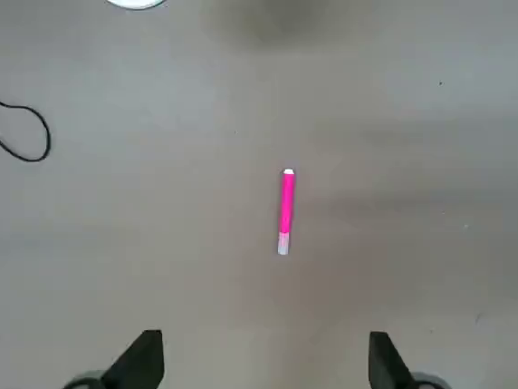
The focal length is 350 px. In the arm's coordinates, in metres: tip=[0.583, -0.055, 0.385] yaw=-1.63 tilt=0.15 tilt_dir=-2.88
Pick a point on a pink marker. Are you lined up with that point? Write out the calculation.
Pink marker: pixel (288, 180)
Spot straight below the gripper: (273, 188)
Error right in the picture ≈ 0.022 m
Error up in the picture ≈ 0.011 m
Picture right, in the arm's axes = (cos(yaw), sin(yaw)) = (cos(-1.63), sin(-1.63)) = (-0.059, -0.998)
Picture up, in the arm's axes = (-sin(yaw), cos(yaw)) = (0.998, -0.059)
Move = error right * picture right + error up * picture up = 0.022 * (-0.059, -0.998) + 0.011 * (0.998, -0.059) = (0.010, -0.023) m
Target = tip + move = (0.583, -0.055) + (0.010, -0.023) = (0.593, -0.078) m
Distance to move = sqrt(0.010^2 + (-0.023)^2) = 0.025 m
Lined up (within 0.02 m)? 0.025 >= 0.02, so no
